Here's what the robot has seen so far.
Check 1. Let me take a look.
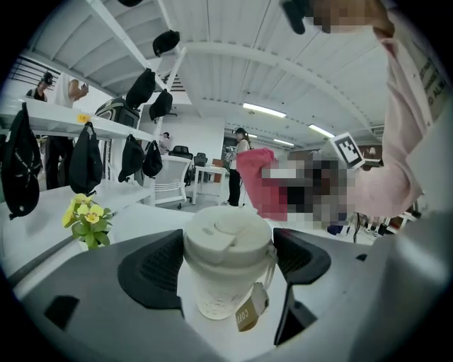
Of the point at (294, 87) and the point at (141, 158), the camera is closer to the point at (141, 158).
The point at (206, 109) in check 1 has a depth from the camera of 379.7 cm.
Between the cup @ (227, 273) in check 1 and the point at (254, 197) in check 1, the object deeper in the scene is the point at (254, 197) in check 1.
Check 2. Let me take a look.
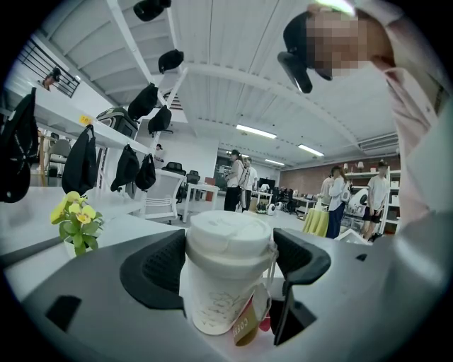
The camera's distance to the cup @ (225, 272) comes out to 5.6 cm.
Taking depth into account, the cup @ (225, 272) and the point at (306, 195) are 605.5 cm apart.
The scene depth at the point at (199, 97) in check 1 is 283.2 cm.
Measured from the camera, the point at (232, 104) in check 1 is 321.0 cm away.
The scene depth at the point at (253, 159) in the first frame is 18.4 cm.
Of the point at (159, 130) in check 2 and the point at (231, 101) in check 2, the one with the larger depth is the point at (231, 101) in check 2.
